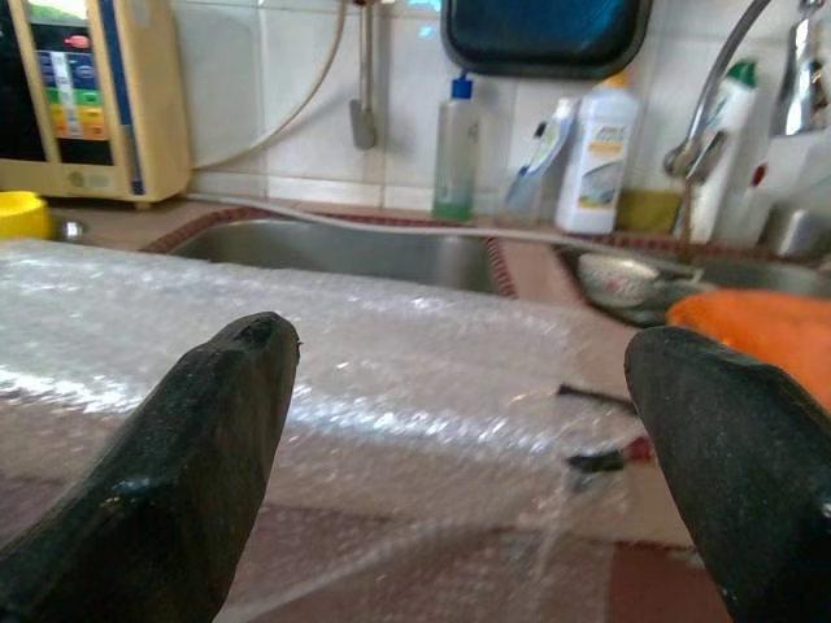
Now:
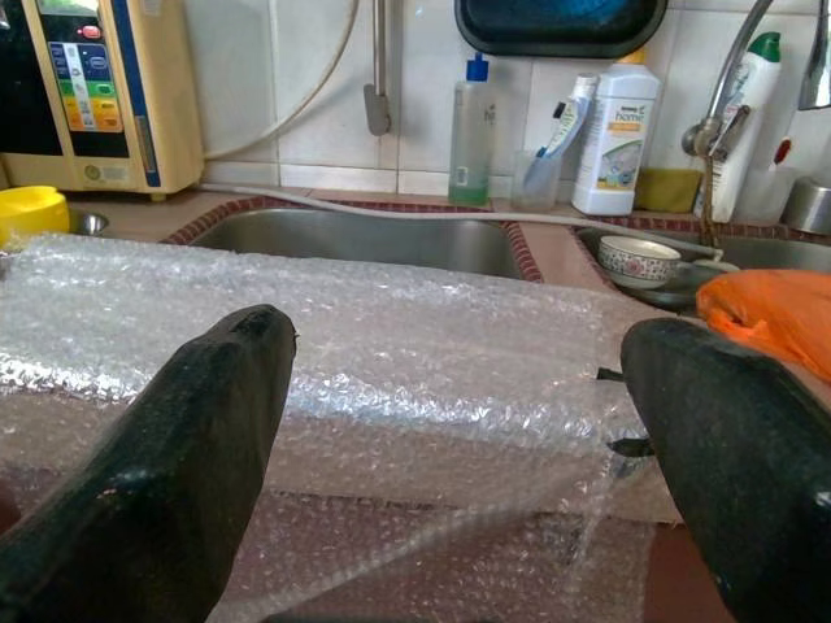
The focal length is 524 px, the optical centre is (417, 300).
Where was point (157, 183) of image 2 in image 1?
[142, 192]
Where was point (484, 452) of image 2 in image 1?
[440, 465]
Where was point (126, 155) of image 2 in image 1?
[111, 163]
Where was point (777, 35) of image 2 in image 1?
[752, 64]
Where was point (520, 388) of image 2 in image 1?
[479, 402]
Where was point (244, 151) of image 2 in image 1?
[231, 162]
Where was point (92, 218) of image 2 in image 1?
[71, 224]
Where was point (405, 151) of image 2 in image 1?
[391, 166]
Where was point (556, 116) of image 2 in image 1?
[538, 135]
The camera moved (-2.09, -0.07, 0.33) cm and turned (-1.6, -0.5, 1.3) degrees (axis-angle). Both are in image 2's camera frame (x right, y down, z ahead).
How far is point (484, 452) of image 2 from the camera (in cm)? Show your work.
In image 1: (440, 465)
Lens distortion: small
With the camera's turn undone = (440, 465) rotated by (1.6, 0.5, -1.3) degrees = (448, 449)
Shift in x = 448 − 484 = -36 px
Pixels from centre = 448 − 417 = 31 px
Depth = (focal length × move right − pixels from centre × move ahead) ÷ shift = (524 × (-2.09) − 31 × 0.33) ÷ (-36) = (-1095.16 − 10.23) ÷ (-36) = -1105.39 ÷ (-36) = 30.7 cm
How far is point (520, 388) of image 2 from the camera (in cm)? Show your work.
In image 1: (479, 402)
Lens distortion: small
With the camera's turn undone = (479, 402) rotated by (1.6, 0.5, -1.3) degrees = (485, 386)
Shift in x = 485 − 520 = -35 px
Pixels from centre = 485 − 417 = 68 px
Depth = (focal length × move right − pixels from centre × move ahead) ÷ shift = (524 × (-2.09) − 68 × 0.33) ÷ (-35) = (-1095.16 − 22.44) ÷ (-35) = -1117.6 ÷ (-35) = 31.9 cm
